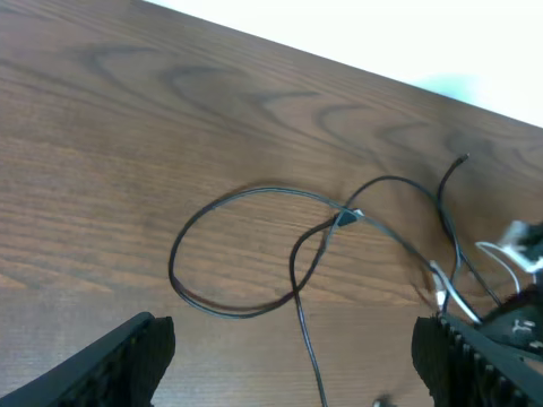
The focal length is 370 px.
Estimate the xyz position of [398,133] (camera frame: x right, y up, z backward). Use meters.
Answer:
(0.197, 0.107, -0.554)

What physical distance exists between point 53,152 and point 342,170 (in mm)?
338

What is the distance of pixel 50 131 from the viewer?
389 mm

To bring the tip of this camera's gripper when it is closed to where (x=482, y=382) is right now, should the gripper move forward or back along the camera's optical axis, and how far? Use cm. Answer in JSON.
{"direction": "back", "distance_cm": 2.6}

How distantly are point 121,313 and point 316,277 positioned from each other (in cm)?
21.7

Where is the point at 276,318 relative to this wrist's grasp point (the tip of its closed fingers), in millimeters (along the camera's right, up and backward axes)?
(1, -97, -323)

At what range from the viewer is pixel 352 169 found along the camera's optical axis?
0.508 m

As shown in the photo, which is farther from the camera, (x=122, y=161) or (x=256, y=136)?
(x=256, y=136)

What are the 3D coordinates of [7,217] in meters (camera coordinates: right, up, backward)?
(-0.246, -0.013, -0.357)

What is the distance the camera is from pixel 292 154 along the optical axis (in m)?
0.480

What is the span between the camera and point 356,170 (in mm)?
509

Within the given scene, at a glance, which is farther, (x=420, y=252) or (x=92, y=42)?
(x=420, y=252)

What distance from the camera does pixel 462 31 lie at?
0.471 meters

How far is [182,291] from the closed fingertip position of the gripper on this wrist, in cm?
31.8

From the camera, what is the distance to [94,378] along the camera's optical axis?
6.9 cm

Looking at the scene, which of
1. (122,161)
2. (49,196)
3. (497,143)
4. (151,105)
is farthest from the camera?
(497,143)

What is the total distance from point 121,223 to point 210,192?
100 millimetres

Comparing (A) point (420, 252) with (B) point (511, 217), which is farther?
(B) point (511, 217)

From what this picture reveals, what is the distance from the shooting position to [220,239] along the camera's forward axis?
0.420 m

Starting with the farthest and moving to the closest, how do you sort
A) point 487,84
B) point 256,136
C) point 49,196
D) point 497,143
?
point 497,143, point 487,84, point 256,136, point 49,196

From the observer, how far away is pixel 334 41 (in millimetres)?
509

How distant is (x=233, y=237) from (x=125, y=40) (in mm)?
266

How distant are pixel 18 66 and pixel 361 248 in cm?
43.9

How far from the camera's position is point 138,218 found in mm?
396

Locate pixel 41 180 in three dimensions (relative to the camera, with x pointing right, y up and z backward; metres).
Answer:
(-0.226, 0.023, -0.375)

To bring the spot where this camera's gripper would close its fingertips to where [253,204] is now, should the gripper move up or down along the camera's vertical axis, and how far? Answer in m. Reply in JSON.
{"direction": "up", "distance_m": 0.033}

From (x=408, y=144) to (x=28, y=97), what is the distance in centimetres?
49.1
